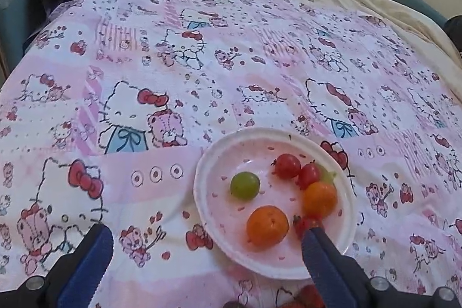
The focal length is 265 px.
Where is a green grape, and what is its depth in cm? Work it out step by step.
Position in the image: (244, 185)
Opposite edges: (230, 182), (259, 190)
Size in the image = √((259 - 230)² + (190 - 182)²) = 30 px
Real size ≈ 3.3 cm
Distance = focal length × real size / size in the image = 265 × 3.3 / 30 = 29.1 cm
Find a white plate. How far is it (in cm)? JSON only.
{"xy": [205, 190], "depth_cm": 28.5}
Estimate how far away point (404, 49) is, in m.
0.666
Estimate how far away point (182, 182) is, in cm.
28.9
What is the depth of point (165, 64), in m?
0.416
